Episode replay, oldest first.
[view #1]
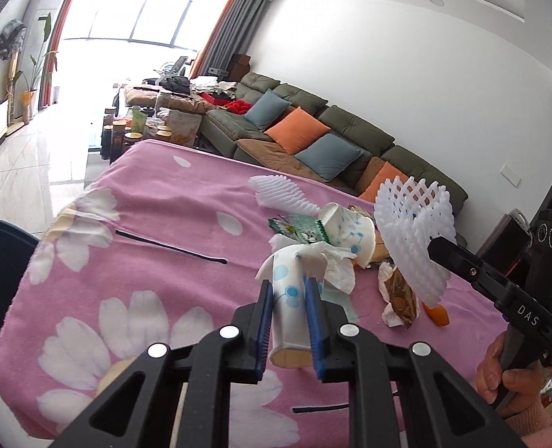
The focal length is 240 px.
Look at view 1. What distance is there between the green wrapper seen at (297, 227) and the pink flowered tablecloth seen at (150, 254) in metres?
0.198
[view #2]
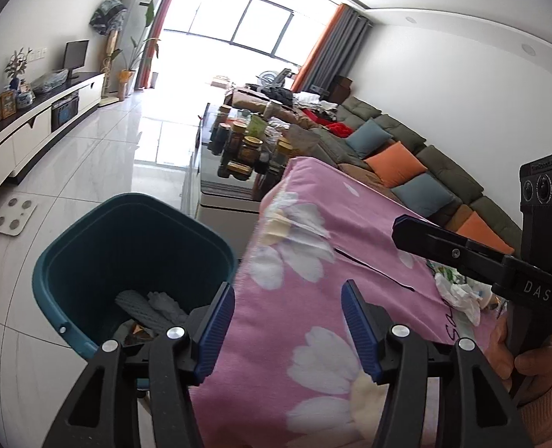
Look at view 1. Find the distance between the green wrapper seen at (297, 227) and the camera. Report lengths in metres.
0.326
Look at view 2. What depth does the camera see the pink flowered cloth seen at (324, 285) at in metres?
0.195
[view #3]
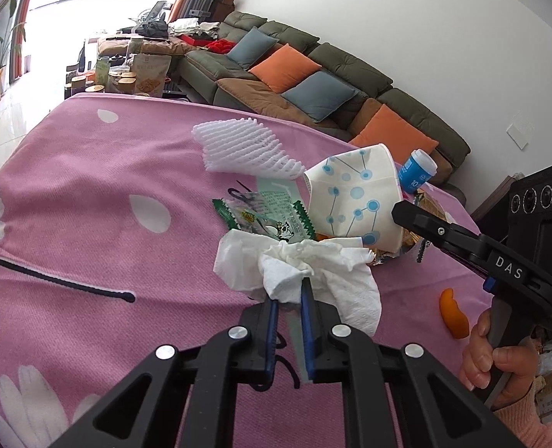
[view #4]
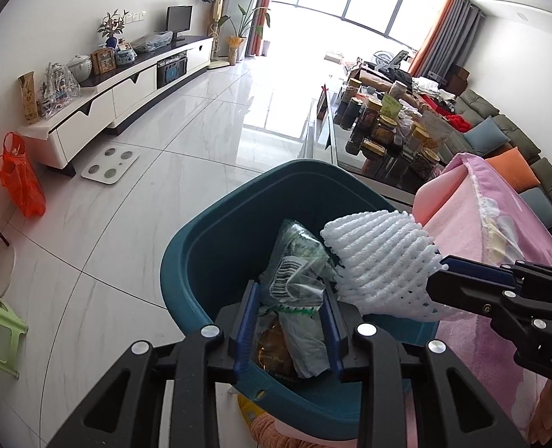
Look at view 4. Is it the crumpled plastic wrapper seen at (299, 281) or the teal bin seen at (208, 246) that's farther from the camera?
teal bin
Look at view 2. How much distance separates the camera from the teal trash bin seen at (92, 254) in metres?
0.209
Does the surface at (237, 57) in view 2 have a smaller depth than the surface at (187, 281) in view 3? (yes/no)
no
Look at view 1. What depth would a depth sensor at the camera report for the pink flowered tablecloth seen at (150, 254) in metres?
0.189
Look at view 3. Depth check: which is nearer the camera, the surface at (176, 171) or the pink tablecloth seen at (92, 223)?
pink tablecloth seen at (92, 223)
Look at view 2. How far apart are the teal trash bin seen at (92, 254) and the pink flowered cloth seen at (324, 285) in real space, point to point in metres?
0.252
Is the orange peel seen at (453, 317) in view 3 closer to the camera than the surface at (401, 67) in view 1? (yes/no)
yes
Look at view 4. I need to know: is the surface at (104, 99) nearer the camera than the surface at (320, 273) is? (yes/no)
no
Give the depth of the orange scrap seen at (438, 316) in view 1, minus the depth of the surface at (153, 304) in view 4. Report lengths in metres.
-0.422
